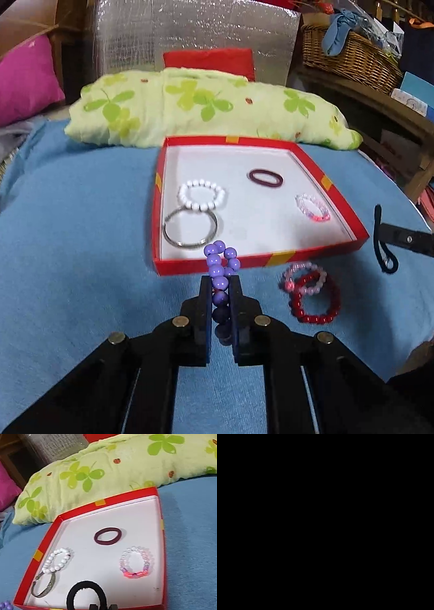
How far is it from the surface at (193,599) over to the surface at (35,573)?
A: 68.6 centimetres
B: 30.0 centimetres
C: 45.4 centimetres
B
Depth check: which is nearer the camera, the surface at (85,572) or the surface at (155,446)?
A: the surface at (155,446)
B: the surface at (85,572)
B
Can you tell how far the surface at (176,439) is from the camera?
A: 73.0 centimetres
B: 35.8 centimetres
B
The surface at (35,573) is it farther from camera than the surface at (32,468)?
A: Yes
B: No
B
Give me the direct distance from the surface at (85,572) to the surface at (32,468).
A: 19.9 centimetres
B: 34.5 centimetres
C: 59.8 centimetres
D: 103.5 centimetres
D
